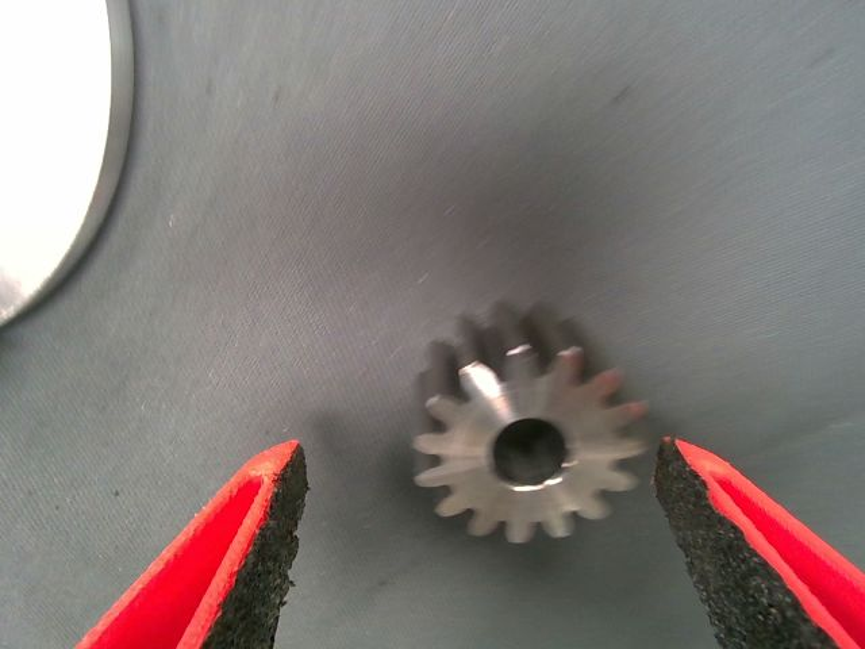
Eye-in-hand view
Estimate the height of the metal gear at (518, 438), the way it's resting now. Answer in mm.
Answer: approx. 25 mm
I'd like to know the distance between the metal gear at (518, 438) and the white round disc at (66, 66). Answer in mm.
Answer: approx. 106 mm
